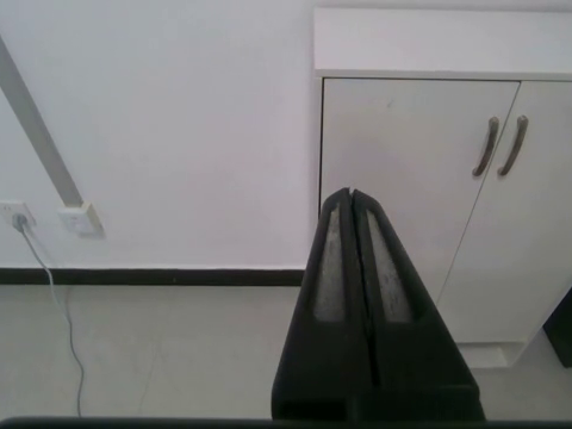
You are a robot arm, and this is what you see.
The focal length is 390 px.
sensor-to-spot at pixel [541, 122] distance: 0.481 metres.
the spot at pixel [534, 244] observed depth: 0.634 metres.
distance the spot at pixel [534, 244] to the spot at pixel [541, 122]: 0.247 metres.
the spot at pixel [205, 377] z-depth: 0.978 metres.
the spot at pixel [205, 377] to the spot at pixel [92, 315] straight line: 0.377 metres.
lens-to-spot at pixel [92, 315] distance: 1.113 metres.
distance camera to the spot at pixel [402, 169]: 0.534 metres.
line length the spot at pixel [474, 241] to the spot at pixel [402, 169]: 0.211 metres.
